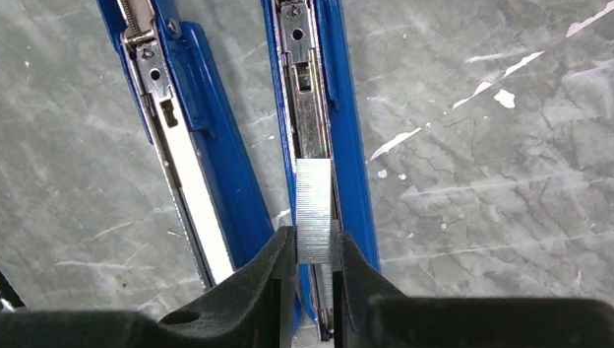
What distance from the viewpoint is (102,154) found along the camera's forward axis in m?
0.21

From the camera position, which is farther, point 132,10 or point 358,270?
point 132,10

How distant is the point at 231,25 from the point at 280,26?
0.121 feet

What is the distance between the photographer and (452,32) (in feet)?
0.57

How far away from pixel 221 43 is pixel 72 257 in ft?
0.43

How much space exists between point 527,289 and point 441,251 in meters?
0.04

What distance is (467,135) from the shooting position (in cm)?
17.9

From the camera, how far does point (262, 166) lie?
196mm

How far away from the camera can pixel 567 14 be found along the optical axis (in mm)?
166

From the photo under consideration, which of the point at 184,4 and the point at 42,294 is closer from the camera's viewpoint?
the point at 184,4

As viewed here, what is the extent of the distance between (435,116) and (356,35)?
0.157ft

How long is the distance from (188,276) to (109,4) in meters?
0.12

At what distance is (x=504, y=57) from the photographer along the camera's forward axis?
6.78 inches

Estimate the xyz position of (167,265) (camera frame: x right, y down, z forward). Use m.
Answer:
(-0.068, 0.045, 0.212)

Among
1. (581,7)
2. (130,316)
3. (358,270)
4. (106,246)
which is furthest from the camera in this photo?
(106,246)

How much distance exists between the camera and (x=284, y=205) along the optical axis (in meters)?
0.20

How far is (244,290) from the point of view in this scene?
0.294 feet

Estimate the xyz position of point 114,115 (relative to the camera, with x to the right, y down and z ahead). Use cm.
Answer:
(-8.9, -2.7, 20.4)

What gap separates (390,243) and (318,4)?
0.10 m

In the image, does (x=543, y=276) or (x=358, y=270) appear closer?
(x=358, y=270)

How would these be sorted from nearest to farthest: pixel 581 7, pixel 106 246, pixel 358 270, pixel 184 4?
pixel 358 270 → pixel 581 7 → pixel 184 4 → pixel 106 246

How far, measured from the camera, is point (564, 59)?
0.17 meters

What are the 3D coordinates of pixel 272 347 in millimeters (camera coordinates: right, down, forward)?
(-7, 33, 81)
